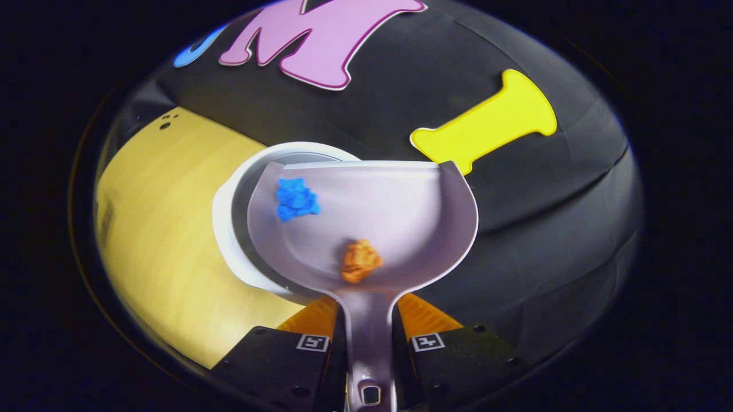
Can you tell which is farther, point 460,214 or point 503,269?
point 503,269

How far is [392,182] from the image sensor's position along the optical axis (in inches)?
6.92

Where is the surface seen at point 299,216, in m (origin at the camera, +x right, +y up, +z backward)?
(-0.065, -0.006, -0.166)

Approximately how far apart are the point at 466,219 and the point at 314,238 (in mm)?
137

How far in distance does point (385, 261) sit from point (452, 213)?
8.1 centimetres

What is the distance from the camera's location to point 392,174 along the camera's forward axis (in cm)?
17.8

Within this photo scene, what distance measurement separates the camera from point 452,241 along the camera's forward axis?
5.78 inches

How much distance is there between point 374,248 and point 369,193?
59 mm

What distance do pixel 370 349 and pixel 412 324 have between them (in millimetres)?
28

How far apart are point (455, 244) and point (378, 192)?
8.9 cm

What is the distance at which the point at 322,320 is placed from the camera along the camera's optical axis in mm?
85

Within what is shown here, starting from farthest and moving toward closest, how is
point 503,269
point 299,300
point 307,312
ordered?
1. point 503,269
2. point 299,300
3. point 307,312

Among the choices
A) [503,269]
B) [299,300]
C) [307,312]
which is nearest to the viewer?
[307,312]

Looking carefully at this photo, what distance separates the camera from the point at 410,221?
165 millimetres

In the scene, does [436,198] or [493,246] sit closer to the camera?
[436,198]

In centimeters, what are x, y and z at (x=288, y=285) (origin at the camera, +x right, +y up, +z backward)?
(-7.1, -7.6, -14.1)

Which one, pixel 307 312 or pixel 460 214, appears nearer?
pixel 307 312

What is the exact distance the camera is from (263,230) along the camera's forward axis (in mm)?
143

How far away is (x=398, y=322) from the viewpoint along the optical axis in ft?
0.273

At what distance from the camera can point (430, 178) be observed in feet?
0.581

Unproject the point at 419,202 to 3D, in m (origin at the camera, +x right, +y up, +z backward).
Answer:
(0.050, 0.009, -0.170)

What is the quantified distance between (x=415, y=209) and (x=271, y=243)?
0.446 feet

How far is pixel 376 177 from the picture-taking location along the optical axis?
0.177 m
